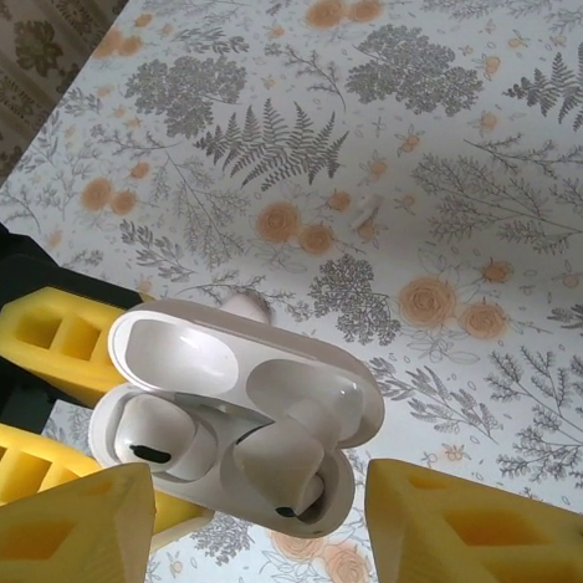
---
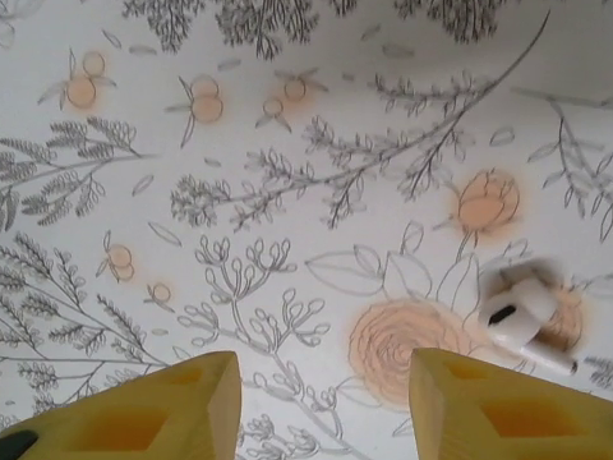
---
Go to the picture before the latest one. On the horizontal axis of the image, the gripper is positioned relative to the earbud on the right.
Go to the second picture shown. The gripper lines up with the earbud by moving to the right.
